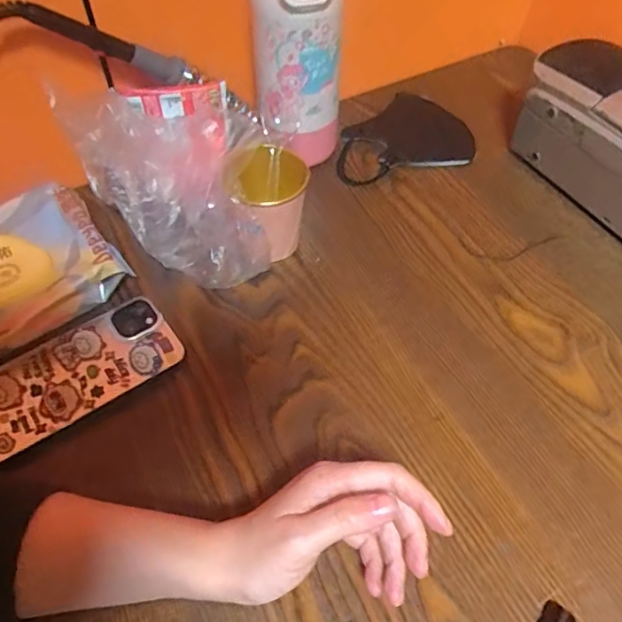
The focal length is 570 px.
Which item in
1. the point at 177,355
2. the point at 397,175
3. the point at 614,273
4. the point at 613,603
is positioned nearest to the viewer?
the point at 613,603

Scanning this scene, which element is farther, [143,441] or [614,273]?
[614,273]

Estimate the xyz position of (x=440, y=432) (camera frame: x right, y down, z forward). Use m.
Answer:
(0.090, 0.084, 0.398)

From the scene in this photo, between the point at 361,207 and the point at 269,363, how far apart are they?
0.613 ft

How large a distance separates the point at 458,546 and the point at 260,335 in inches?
8.06

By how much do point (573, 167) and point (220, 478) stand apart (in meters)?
0.398

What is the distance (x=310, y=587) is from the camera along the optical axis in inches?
13.27

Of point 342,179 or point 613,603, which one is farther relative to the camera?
point 342,179

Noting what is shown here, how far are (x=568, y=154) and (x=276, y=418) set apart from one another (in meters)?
0.347

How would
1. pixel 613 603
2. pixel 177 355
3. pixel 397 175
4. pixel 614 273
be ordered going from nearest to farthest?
pixel 613 603
pixel 177 355
pixel 614 273
pixel 397 175

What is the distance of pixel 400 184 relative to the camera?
0.546 m

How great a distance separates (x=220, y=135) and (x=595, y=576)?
0.423 meters

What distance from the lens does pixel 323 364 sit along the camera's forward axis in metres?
0.432

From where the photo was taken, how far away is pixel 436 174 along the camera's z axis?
56.1cm

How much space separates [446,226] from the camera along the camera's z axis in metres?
0.516

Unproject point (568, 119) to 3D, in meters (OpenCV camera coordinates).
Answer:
(0.220, -0.164, 0.491)

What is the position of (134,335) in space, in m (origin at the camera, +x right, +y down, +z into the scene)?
(-0.135, 0.019, 0.440)

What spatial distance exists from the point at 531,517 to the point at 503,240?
244 millimetres

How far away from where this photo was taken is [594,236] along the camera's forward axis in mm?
509

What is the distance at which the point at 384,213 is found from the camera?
20.76 inches

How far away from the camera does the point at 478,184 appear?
550 mm

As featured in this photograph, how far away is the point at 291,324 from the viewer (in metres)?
0.455

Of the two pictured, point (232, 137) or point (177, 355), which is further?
point (232, 137)
